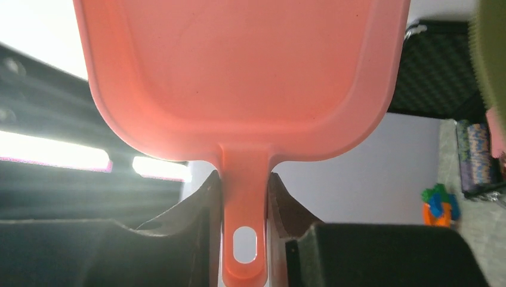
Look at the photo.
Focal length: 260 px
Prompt: I need to know whether the glossy dustpan is less than 2 centimetres from the hand's fingertips.
Response: No.

